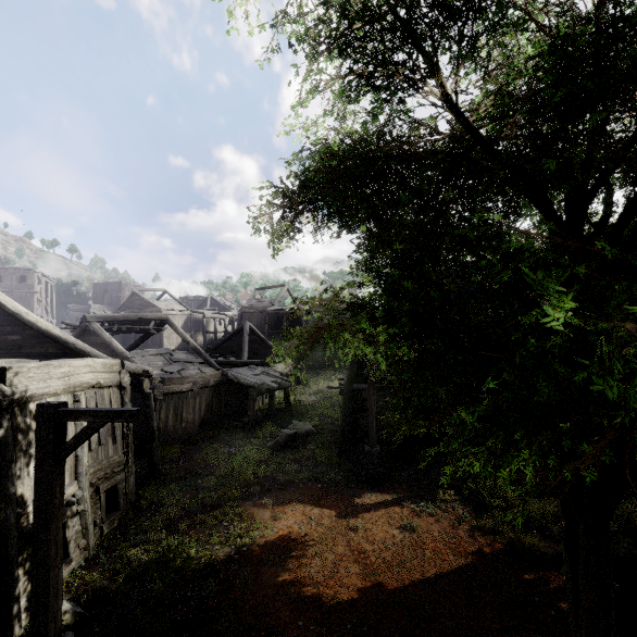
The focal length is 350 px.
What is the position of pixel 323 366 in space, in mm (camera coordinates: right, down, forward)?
(435, 5114, 36386)

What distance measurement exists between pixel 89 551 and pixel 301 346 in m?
8.78

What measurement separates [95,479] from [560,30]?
12.4 metres

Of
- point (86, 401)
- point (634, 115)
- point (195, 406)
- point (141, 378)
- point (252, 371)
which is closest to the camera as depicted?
point (634, 115)

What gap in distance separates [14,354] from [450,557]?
1410 cm

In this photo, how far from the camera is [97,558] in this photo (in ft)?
28.5

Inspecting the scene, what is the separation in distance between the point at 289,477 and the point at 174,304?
3915 centimetres

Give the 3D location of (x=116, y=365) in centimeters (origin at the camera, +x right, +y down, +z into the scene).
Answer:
(-639, 151, 1078)

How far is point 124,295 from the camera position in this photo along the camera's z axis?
59.9 meters

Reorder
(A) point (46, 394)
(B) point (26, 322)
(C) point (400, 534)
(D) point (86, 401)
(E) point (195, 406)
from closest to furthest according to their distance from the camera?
1. (A) point (46, 394)
2. (D) point (86, 401)
3. (C) point (400, 534)
4. (B) point (26, 322)
5. (E) point (195, 406)

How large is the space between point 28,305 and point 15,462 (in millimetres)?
44788

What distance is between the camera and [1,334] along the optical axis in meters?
10.9

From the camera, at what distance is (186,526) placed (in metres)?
10.0

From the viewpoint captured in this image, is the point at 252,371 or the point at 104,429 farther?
the point at 252,371

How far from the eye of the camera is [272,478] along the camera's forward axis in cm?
1338

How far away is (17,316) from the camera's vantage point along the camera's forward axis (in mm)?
10841

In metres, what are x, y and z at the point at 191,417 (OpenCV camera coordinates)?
(-6.76, 5.30, 18.19)

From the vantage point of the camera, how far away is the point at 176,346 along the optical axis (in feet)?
147

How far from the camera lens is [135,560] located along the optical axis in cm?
853

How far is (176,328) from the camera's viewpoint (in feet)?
70.9

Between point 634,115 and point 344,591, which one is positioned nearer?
point 634,115

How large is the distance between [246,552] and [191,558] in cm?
138

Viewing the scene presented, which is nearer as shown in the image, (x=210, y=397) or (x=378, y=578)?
(x=378, y=578)
